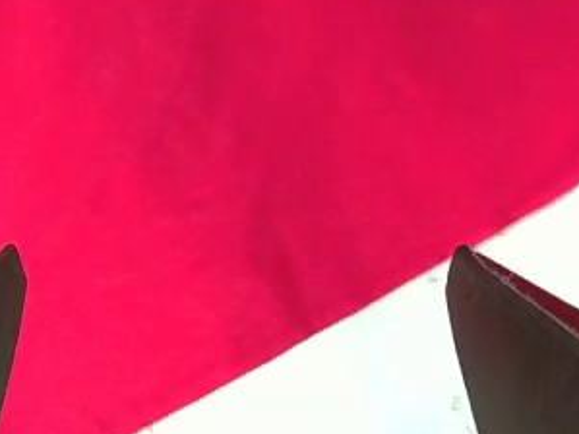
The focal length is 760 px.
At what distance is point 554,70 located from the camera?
0.853 feet

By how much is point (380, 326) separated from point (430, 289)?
0.03 metres

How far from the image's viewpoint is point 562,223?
0.28 m

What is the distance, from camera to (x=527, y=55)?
0.26m

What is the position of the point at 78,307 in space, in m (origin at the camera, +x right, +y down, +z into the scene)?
(-0.092, 0.039, 0.328)

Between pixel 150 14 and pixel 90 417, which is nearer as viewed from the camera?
pixel 150 14

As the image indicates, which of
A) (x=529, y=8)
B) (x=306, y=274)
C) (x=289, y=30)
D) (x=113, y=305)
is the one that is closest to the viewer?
(x=529, y=8)

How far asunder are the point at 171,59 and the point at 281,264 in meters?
0.09

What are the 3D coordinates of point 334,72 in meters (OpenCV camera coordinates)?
(0.016, -0.053, 0.277)

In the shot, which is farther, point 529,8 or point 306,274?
point 306,274

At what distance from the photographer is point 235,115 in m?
0.29

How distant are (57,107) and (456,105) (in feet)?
0.52

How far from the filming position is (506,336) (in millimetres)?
122

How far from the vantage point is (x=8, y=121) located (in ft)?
1.03

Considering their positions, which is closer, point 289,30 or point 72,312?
point 289,30

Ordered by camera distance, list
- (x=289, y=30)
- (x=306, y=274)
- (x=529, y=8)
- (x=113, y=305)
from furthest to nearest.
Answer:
(x=113, y=305) > (x=306, y=274) > (x=289, y=30) > (x=529, y=8)

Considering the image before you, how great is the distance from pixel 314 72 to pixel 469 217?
7.7cm

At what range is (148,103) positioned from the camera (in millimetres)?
296

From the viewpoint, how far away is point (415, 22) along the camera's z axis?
0.27 m

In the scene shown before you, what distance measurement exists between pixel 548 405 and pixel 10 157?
26.7 cm

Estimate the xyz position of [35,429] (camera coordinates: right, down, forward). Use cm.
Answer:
(-11.8, 9.8, 35.0)

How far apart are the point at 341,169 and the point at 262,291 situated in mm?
60

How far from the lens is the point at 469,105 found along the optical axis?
26.9 centimetres
